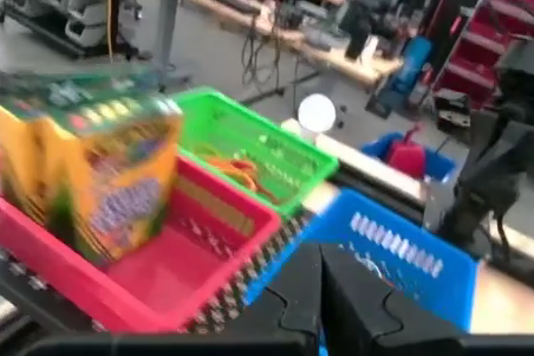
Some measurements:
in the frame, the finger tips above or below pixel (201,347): above
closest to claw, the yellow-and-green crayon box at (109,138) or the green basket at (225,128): the yellow-and-green crayon box
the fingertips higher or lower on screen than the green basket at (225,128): lower
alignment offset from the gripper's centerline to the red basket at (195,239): 7.6 centimeters to the left; 7.2 centimeters down
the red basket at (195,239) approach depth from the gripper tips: 15.8 centimeters
